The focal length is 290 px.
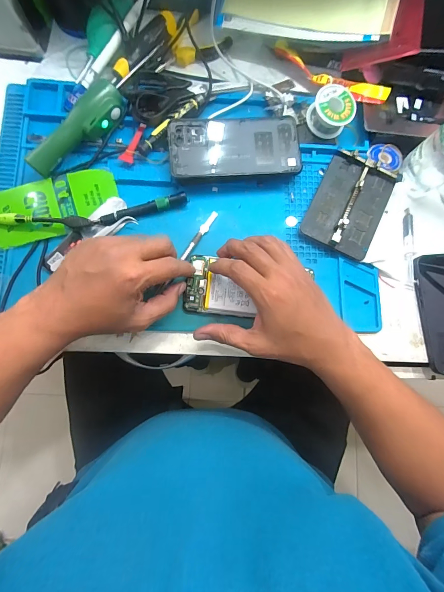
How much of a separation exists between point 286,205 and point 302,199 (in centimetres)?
2.5

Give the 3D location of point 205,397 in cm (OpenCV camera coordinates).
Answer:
(-5.8, 35.9, 104.5)

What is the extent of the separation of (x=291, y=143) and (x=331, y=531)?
15.67 inches

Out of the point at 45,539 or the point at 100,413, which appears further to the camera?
the point at 100,413

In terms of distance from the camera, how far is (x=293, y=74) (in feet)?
1.354

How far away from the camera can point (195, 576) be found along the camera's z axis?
0.185 m

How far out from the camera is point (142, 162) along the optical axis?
0.374m

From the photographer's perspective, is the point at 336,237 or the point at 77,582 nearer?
the point at 77,582

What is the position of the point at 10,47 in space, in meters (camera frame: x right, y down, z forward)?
(-0.278, -0.326, 0.386)

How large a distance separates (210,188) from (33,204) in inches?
8.55

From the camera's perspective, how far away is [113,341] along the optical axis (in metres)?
0.350

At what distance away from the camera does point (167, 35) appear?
1.245 ft

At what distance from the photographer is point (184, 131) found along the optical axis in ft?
1.180

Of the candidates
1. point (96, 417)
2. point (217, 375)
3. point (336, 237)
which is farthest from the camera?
point (217, 375)

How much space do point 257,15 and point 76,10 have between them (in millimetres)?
237

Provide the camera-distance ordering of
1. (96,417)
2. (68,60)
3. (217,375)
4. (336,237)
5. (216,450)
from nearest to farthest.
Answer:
(216,450) → (336,237) → (68,60) → (96,417) → (217,375)

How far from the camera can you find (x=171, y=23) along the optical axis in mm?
379

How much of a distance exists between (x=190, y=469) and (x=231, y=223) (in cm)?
27.9

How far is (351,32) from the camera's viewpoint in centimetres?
37.0

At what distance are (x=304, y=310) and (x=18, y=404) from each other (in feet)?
3.733

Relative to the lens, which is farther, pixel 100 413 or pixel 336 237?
pixel 100 413

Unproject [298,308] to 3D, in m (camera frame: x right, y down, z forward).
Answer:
(0.076, 0.012, 0.290)

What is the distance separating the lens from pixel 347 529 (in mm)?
228
